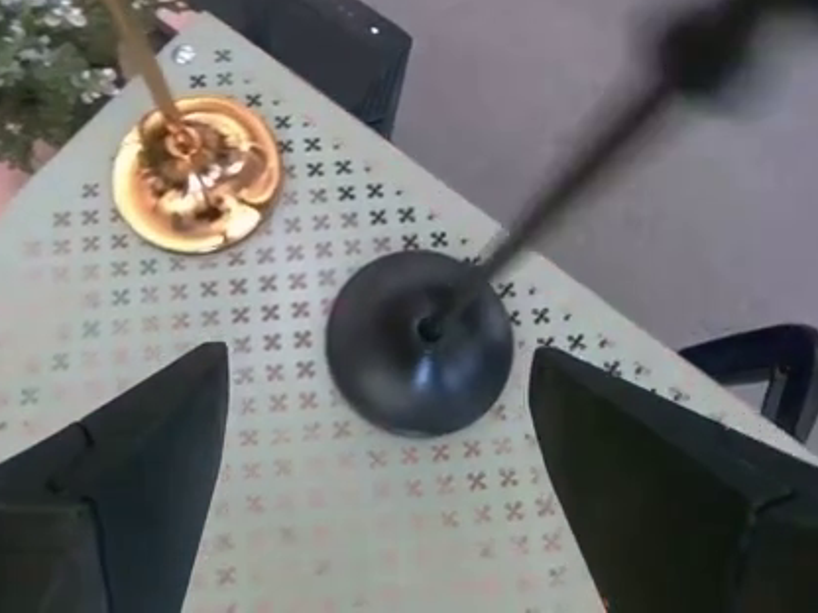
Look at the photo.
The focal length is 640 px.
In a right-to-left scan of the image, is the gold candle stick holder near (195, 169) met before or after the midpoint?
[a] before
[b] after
b
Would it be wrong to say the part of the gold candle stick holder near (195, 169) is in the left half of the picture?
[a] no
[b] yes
a
